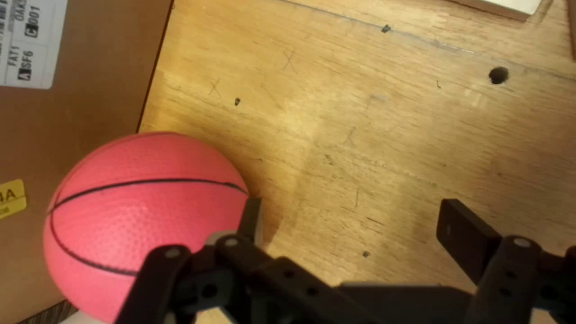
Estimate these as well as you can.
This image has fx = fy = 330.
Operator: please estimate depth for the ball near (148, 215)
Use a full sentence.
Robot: The camera sees the ball near (148, 215) at a depth of 15.8 cm.
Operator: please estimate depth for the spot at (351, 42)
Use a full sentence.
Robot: The camera sees the spot at (351, 42) at a depth of 21.3 cm.
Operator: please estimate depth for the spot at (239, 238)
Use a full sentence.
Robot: The camera sees the spot at (239, 238) at a depth of 11.8 cm.
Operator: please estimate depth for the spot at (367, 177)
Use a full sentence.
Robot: The camera sees the spot at (367, 177) at a depth of 21.7 cm.
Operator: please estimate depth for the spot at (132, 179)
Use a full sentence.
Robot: The camera sees the spot at (132, 179) at a depth of 16.4 cm.
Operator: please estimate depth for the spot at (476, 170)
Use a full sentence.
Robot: The camera sees the spot at (476, 170) at a depth of 19.3 cm.
